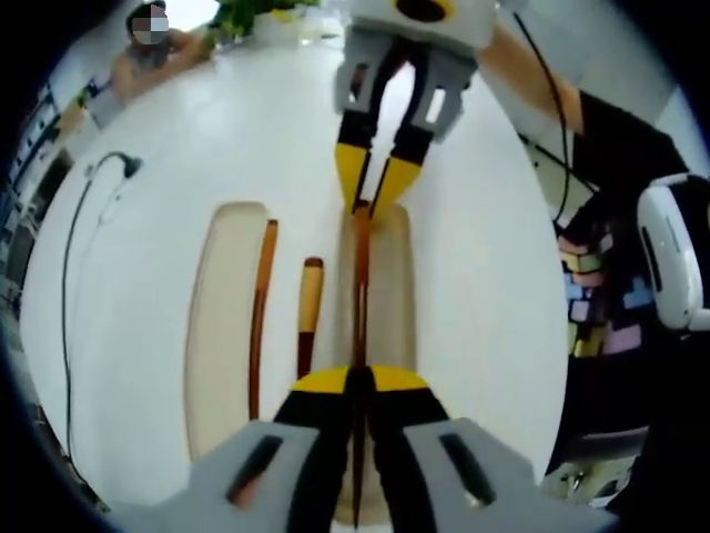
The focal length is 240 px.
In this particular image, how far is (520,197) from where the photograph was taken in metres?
0.236

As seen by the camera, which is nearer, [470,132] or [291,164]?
[291,164]

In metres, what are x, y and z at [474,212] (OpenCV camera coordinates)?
(0.113, -0.053, 0.211)

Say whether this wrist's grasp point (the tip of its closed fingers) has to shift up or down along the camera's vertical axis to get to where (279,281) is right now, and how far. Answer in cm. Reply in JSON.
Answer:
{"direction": "up", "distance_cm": 3.9}

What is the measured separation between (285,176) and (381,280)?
13.3cm

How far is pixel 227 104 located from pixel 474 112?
16.68 inches

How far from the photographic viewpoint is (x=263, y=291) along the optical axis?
155 mm

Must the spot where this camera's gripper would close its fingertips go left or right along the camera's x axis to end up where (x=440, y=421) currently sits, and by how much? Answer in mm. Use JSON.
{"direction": "right", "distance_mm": 27}

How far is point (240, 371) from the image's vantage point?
13.2cm

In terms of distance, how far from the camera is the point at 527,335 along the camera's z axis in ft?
0.539

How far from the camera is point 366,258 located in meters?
0.153

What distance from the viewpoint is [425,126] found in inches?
4.67

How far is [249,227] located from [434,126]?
158mm

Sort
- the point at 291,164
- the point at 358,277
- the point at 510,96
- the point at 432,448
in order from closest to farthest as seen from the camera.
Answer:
the point at 432,448 → the point at 358,277 → the point at 291,164 → the point at 510,96

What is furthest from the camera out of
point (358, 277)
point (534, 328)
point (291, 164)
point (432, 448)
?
point (291, 164)

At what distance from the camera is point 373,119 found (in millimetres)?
123

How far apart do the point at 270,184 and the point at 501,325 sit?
24.1cm

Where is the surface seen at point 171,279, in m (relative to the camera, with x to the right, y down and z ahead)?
(-0.162, 0.012, 0.149)

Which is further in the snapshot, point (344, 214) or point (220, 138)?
point (220, 138)

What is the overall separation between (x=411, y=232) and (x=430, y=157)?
0.114 m

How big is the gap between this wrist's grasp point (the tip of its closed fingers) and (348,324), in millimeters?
33

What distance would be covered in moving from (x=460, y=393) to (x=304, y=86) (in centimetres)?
44.8

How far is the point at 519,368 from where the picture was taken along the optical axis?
15.2 centimetres

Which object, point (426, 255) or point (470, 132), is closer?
point (426, 255)

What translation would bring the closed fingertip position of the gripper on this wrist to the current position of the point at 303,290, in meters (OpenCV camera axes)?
(-0.038, -0.033, 0.033)

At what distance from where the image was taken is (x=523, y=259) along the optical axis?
19.7 centimetres

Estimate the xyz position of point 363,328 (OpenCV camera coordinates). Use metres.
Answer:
(0.001, 0.037, 0.135)
